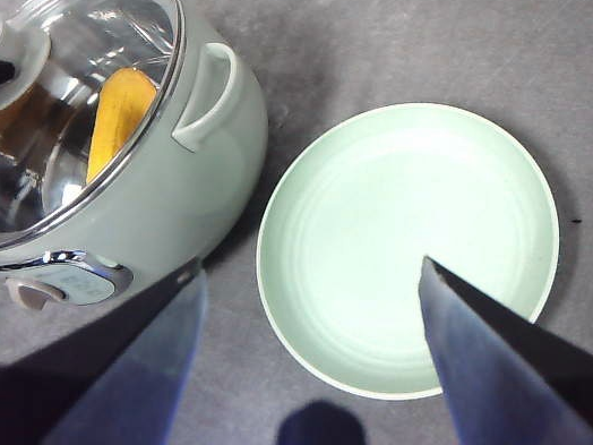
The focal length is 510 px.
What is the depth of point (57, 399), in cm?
6.7
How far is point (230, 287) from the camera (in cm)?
39.9
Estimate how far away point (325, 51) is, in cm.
46.7
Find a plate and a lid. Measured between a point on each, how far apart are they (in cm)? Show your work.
Plate: at (409, 181), depth: about 36.8 cm
Lid: at (31, 147), depth: about 45.0 cm
Gap in the image plane: about 31.8 cm
Depth gap = 45.0 - 36.8 = 8.2 cm
Distance = sqrt(gap in the image plane^2 + depth gap^2) = sqrt(31.8^2 + 8.2^2) = 32.8 cm
